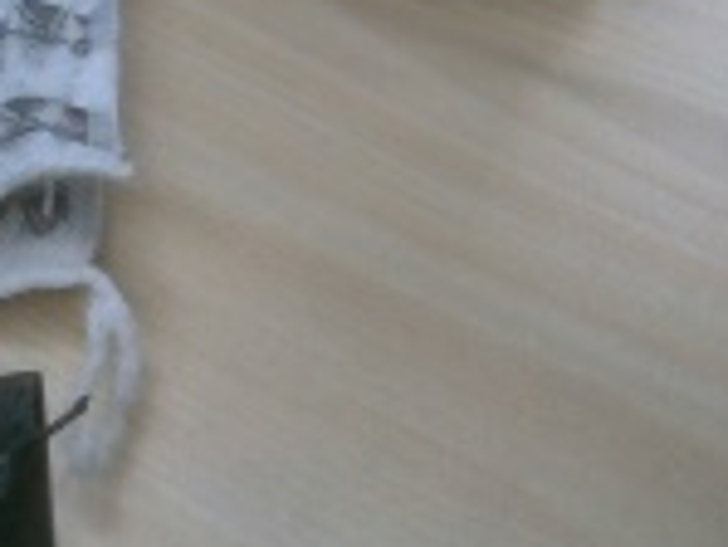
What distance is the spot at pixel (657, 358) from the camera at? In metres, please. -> about 0.165 m
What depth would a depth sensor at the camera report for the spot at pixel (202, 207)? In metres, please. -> about 0.186 m
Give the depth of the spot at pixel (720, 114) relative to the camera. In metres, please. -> about 0.198 m
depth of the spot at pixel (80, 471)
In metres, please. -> about 0.153 m
